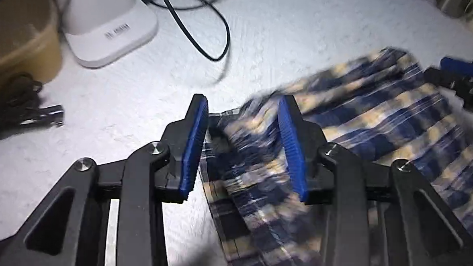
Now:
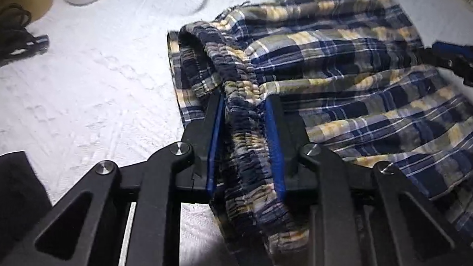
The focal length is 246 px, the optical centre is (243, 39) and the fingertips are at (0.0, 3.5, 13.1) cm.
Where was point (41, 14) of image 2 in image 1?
[52, 76]
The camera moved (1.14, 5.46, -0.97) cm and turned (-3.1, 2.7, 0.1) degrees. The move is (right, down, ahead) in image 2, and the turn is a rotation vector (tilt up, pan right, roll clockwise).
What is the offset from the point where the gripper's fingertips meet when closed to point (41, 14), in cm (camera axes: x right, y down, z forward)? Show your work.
Match in image 1: (52, 76)
Lens distortion: too large to triangulate
Estimated depth ~ 19.1 cm
Right of the camera ~ -21.1 cm
Down from the camera ~ -2.5 cm
Offset = (right, down, depth) - fingertips = (-21.1, -2.5, 19.1) - (0.0, 3.5, 13.1) = (-21.1, -6.0, 6.0) cm
Would the fingertips close on that exact spot? no
